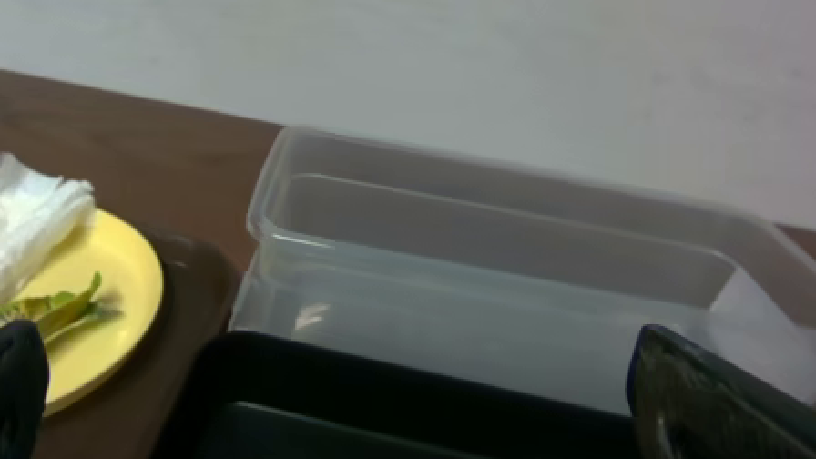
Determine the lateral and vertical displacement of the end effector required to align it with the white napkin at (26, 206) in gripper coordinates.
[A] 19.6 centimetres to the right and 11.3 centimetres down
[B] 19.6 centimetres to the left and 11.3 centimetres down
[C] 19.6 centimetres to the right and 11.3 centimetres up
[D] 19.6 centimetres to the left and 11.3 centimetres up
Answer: B
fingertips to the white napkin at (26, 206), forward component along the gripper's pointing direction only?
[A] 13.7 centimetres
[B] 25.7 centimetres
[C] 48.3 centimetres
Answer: B
